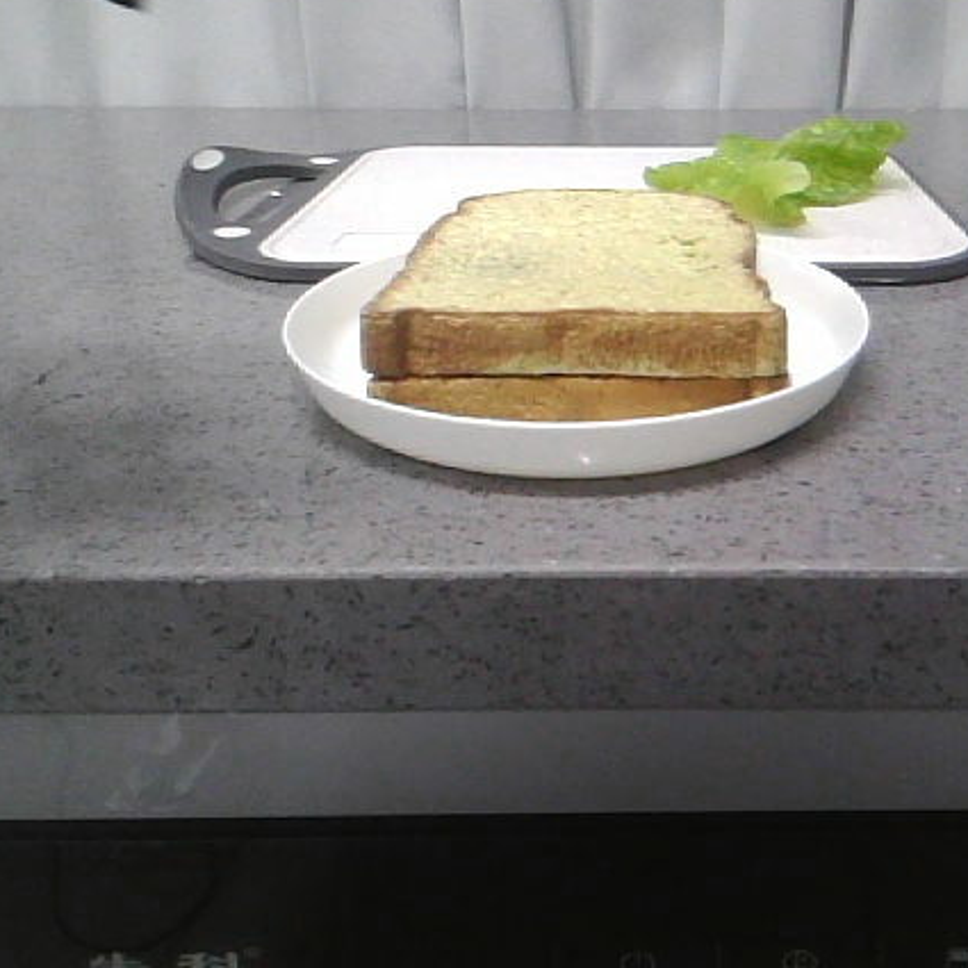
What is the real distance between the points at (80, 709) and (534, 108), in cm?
63.5
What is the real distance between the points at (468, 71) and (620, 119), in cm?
11.8
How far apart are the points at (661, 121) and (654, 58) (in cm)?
4.7
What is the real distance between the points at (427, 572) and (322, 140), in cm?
67.2
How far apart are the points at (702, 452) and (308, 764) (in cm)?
13.7
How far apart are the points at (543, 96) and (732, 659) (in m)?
0.654
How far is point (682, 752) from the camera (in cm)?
30.4
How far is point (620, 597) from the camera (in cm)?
26.2
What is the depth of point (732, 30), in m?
0.829
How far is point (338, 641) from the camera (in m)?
0.265
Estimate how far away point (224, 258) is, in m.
0.471
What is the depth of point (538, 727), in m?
0.300
